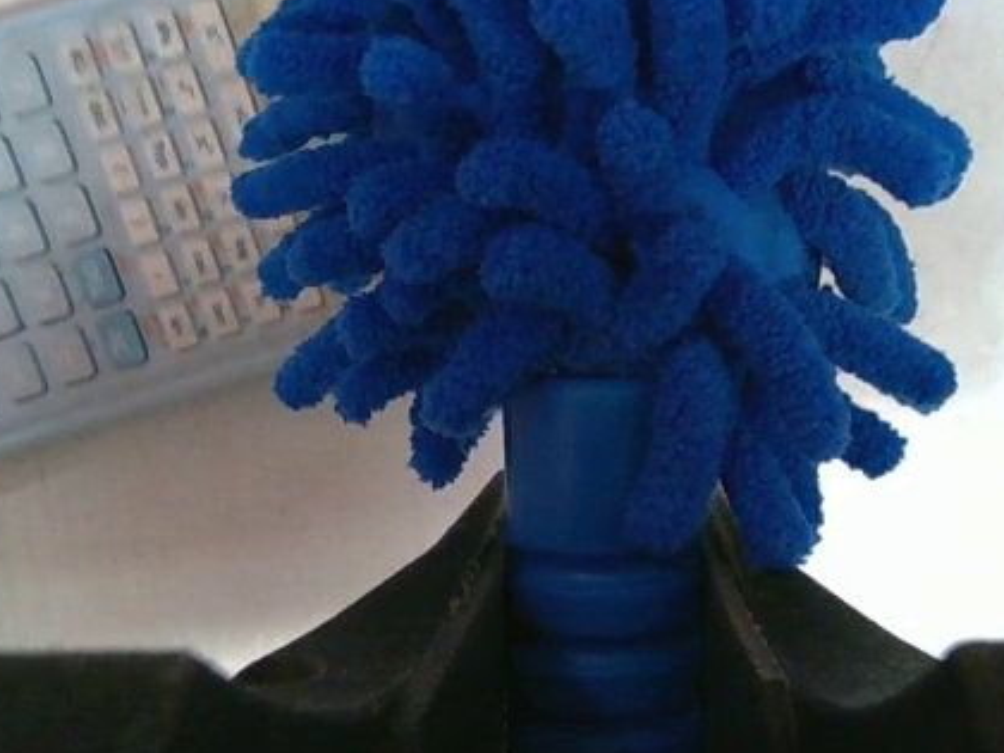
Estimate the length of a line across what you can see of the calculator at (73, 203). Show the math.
Actual size ≈ 8.0 cm
Edge pixels: (16, 8), (135, 411)
Apparent size = √((135 - 16)² + (411 - 8)²) = 420 px
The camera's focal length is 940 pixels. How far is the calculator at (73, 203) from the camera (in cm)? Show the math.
Depth = focal length · actual size / apparent size = 940 · 8.0 / 420 = 17.9 cm
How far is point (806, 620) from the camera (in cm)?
8.8
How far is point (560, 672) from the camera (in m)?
0.103
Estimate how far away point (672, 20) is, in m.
0.091
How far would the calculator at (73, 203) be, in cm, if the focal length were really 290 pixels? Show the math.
Depth = focal length · actual size / apparent size = 290 · 8.0 / 420 = 5.5 cm
